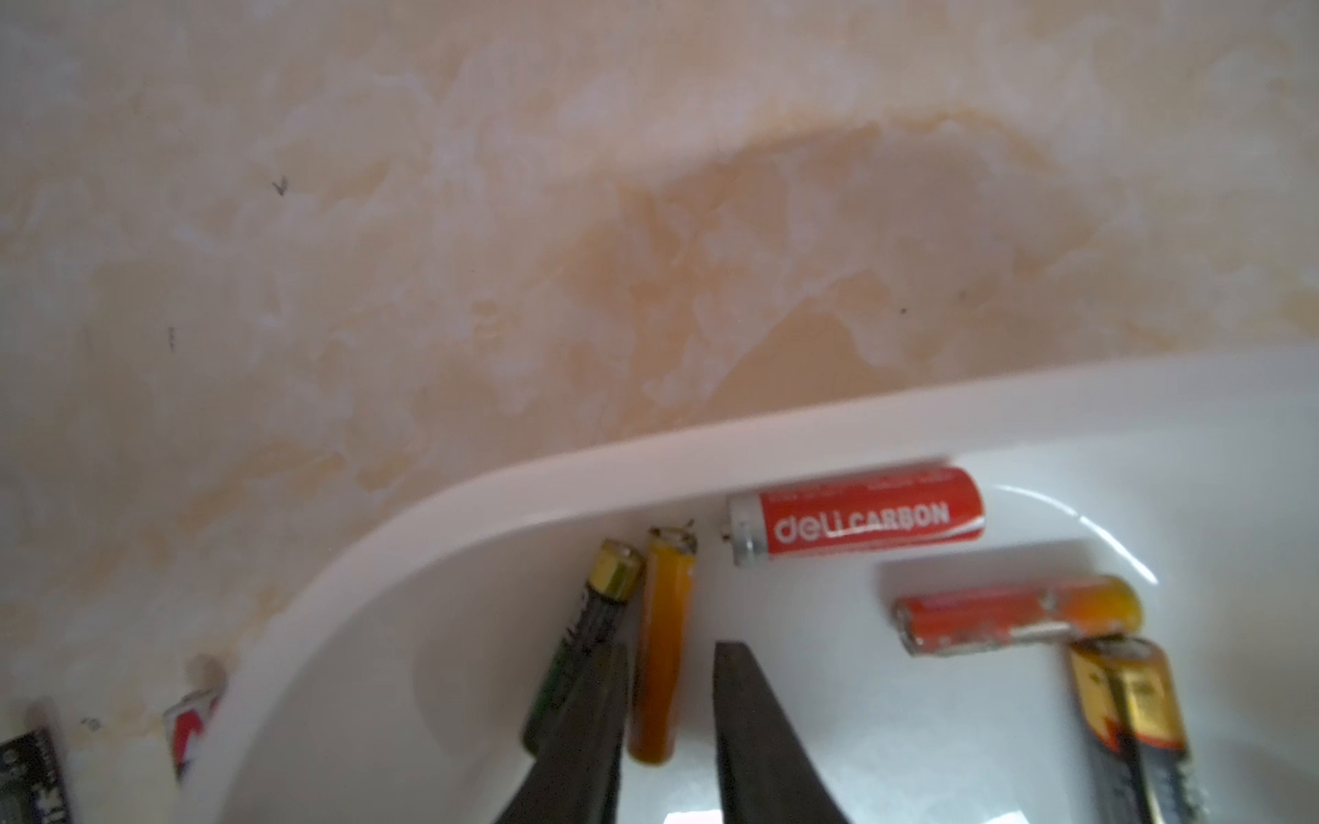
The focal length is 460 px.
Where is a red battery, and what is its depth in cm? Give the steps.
Position in the image: (886, 510)
Opposite edges: (729, 529), (981, 500)
Apparent span = sqrt((981 - 729)**2 + (529 - 500)**2) = 254 px
Actual span ~ 5.0 cm
Distance = focal length * actual span / apparent span = 460 * 5.0 / 254 = 9.1 cm
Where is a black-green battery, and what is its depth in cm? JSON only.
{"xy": [620, 562], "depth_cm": 10.2}
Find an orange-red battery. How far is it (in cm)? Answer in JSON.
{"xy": [959, 622], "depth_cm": 9.4}
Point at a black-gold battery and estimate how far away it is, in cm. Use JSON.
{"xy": [1137, 748], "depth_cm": 8.7}
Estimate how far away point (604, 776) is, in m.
0.08
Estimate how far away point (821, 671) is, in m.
0.10
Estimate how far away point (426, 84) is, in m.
0.12
